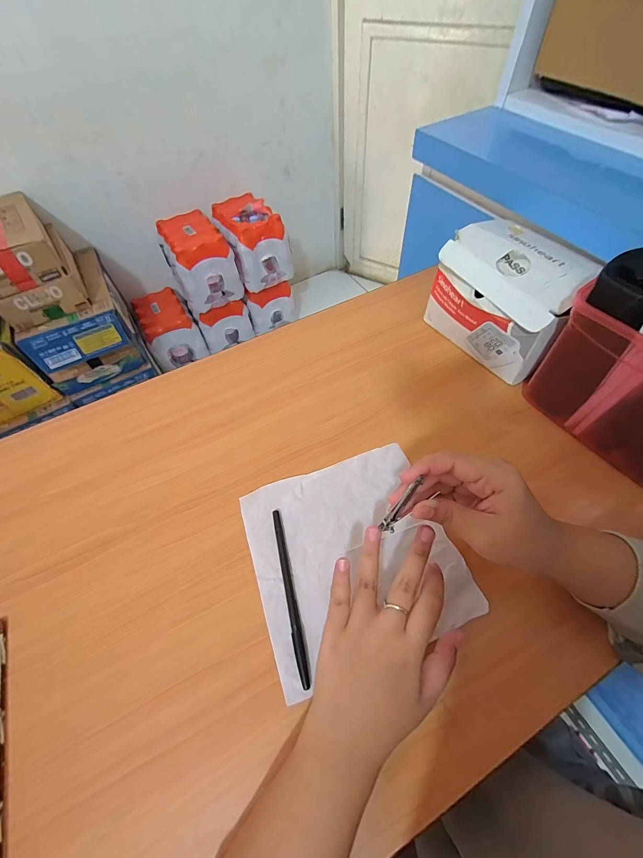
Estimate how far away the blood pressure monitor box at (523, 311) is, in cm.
42.2
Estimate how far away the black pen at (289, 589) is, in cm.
31.2
